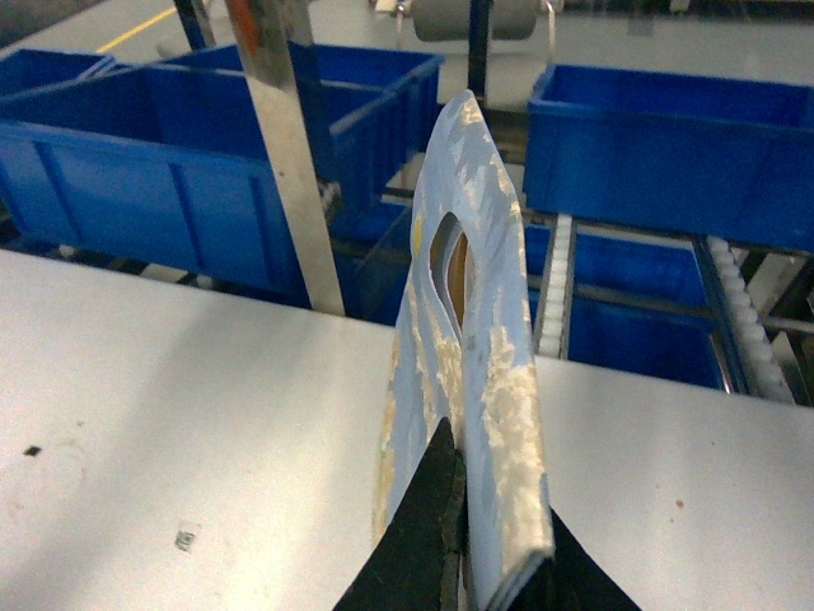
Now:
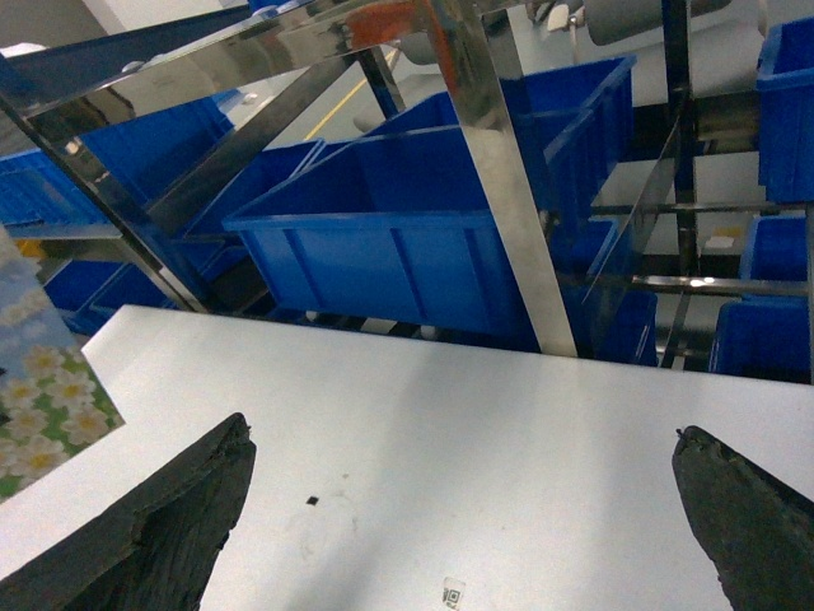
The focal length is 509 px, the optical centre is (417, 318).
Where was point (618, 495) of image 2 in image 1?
[359, 441]
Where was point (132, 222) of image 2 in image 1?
out of view
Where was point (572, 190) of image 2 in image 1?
[368, 164]
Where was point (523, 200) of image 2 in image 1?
[299, 151]
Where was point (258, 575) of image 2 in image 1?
out of view
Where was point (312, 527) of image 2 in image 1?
[27, 480]
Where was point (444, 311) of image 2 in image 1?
[223, 260]
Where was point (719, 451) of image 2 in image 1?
on the gripper
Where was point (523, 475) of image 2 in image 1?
[276, 423]
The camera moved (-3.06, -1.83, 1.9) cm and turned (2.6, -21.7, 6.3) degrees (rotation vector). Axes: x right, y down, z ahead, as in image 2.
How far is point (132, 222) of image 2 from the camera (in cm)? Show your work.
In image 1: out of view, so can't triangulate
Depth: about 75.4 cm
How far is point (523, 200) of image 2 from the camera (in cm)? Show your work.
In image 1: (299, 151)
Lens distortion: small
With the camera's turn undone = (299, 151) rotated by (-2.6, 21.7, -6.3) degrees = (478, 182)
Shift in x = 478 - 523 = -45 px
Pixels from centre = 478 - 417 = 61 px
Depth = (focal length * move right - pixels from centre * move ahead) / shift = (509 * (-3.06) - 61 * 1.9) / (-45) = (-1557.54 - 115.9) / (-45) = -1673.44 / (-45) = 37.2 cm
